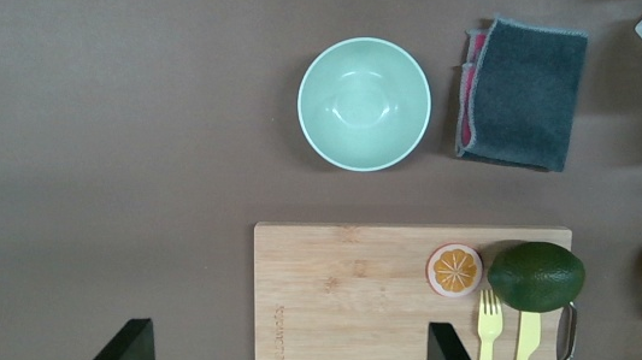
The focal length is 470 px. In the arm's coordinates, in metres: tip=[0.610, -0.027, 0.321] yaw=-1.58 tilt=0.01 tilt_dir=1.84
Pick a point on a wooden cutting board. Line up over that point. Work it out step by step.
Wooden cutting board: pixel (348, 304)
Spot straight below the gripper: (314, 185)
Gap right in the picture: about 0.033 m
Gap up in the picture: about -0.125 m
Picture right, in the arm's axes = (cos(yaw), sin(yaw)) = (cos(-1.58), sin(-1.58)) = (-0.009, -1.000)
Picture up, in the arm's axes = (-sin(yaw), cos(yaw)) = (1.000, -0.009)
Move = gap right * picture right + gap up * picture up = 0.033 * (-0.009, -1.000) + (-0.125) * (1.000, -0.009) = (-0.125, -0.032) m
Target = tip + move = (0.610, -0.027) + (-0.125, -0.032) = (0.485, -0.059) m
Distance to move = sqrt((-0.125)^2 + (-0.032)^2) = 0.129 m
Lined up before the move (within 0.02 m)? 0.129 >= 0.02, so no
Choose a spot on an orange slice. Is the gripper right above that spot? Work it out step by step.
Orange slice: pixel (455, 267)
Spot straight below the gripper: (314, 185)
Gap right in the picture: about 0.144 m
Gap up in the picture: about -0.086 m
Picture right, in the arm's axes = (cos(yaw), sin(yaw)) = (cos(-1.58), sin(-1.58)) = (-0.009, -1.000)
Picture up, in the arm's axes = (-sin(yaw), cos(yaw)) = (1.000, -0.009)
Move = gap right * picture right + gap up * picture up = 0.144 * (-0.009, -1.000) + (-0.086) * (1.000, -0.009) = (-0.087, -0.143) m
Target = tip + move = (0.610, -0.027) + (-0.087, -0.143) = (0.523, -0.170) m
Distance to move = sqrt((-0.087)^2 + (-0.143)^2) = 0.167 m
Lined up (within 0.02 m)? 0.167 >= 0.02, so no
